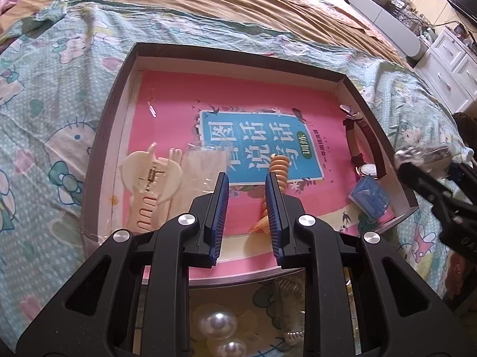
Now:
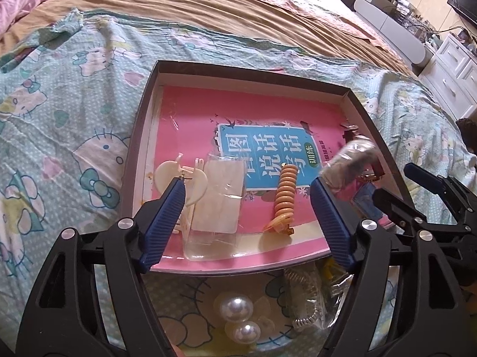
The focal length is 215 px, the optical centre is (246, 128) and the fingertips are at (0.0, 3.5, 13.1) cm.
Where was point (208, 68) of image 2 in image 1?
[192, 51]
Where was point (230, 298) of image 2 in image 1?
[210, 312]
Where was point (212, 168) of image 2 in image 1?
[191, 160]
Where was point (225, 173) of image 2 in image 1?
[204, 166]
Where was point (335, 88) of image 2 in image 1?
[329, 74]
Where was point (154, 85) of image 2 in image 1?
[131, 70]
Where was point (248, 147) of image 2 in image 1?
[233, 136]
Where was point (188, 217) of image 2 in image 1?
[162, 215]
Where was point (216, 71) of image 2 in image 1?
[200, 55]
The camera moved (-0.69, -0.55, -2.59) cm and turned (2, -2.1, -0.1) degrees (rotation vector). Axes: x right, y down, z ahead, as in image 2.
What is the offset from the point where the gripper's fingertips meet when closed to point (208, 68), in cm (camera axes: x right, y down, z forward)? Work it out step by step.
In image 1: (192, 51)
Lens distortion: small
Without the rotation = (192, 51) rotated by (-2, 2.1, 0.1) degrees = (201, 60)
Parallax in y = 60 − 68 = -8 px, too small to triangulate
Estimated depth ≈ 26.1 cm
Right of the camera ≈ -4.7 cm
Down from the camera ≈ -7.6 cm
Offset = (right, down, depth) − fingertips = (-4.7, -7.6, 26.1) − (0.0, 3.5, 13.1) = (-4.7, -11.1, 13.0) cm
Between the fingers? no
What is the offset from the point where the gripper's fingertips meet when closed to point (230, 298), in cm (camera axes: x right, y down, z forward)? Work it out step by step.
In image 1: (210, 312)
Lens distortion: too large to triangulate
Estimated depth ≈ 11.0 cm
Right of the camera ≈ -1.1 cm
Down from the camera ≈ 11.3 cm
Offset = (right, down, depth) − fingertips = (-1.1, 11.3, 11.0) − (0.0, 3.5, 13.1) = (-1.1, 7.8, -2.1) cm
Between the fingers? no
